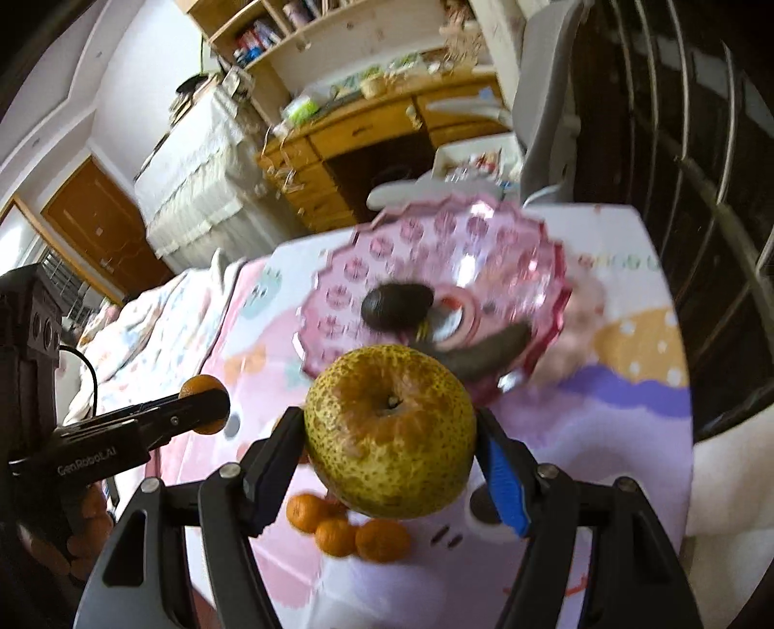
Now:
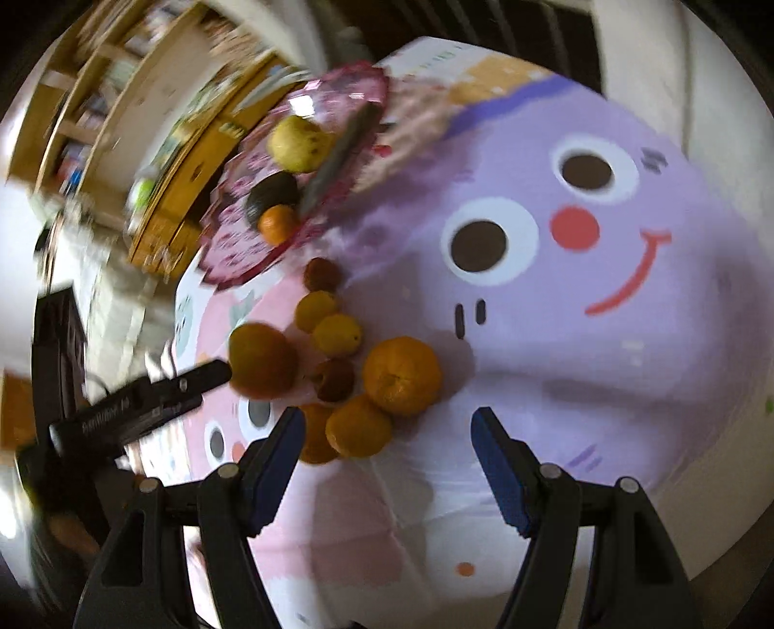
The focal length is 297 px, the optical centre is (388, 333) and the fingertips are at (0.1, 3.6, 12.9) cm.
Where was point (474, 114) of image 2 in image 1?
[596, 381]
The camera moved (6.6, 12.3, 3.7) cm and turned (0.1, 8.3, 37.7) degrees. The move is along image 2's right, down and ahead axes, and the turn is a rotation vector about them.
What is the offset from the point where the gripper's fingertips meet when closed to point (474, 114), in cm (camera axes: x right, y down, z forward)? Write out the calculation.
In image 1: (596, 381)
Lens distortion: too large to triangulate
Depth by eye ≈ 20.0 cm
Right of the camera ≈ 7.6 cm
Down from the camera ≈ -19.2 cm
From the fingertips = (right, down, depth) - fingertips = (7.6, -19.2, 20.0) - (0.1, 3.6, 12.9) = (7.5, -22.8, 7.1) cm
If I closed now, would that point be between the fingertips? no
